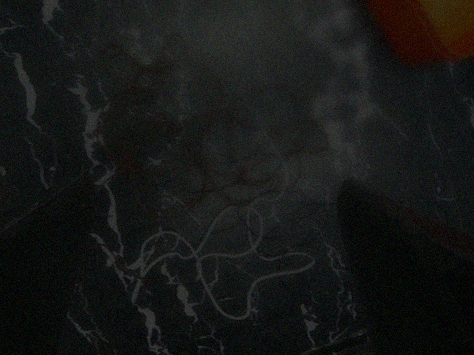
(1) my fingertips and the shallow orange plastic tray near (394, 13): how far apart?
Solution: 9.6 inches
